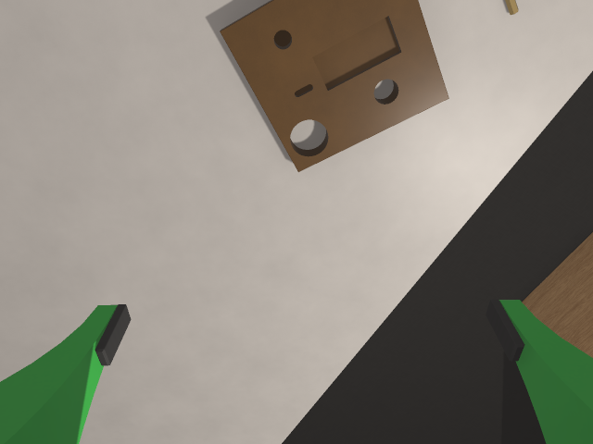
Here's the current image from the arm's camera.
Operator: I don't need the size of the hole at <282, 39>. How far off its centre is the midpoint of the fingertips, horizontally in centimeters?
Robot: 3.0
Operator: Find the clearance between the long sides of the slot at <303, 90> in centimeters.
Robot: 0.6
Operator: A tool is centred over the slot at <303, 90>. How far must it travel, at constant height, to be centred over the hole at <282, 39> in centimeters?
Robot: 4.7
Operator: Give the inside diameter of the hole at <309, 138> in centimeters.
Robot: 3.7
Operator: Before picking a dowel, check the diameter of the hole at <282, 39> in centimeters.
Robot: 1.6
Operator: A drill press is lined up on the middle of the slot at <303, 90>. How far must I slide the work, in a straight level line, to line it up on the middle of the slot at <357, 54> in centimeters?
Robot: 5.6
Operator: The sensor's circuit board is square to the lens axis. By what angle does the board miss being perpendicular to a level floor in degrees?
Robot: 59
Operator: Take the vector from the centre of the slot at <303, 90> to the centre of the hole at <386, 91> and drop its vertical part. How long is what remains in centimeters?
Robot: 7.6
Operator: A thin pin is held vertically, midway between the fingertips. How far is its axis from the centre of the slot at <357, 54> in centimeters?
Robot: 6.8
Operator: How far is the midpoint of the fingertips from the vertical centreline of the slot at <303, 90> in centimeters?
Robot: 2.3
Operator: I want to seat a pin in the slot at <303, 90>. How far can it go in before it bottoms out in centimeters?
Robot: 0.6
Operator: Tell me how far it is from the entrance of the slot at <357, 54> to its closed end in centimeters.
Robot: 0.7
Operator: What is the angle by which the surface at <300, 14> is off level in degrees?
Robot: 0
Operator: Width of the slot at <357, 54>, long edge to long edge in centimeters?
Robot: 3.3
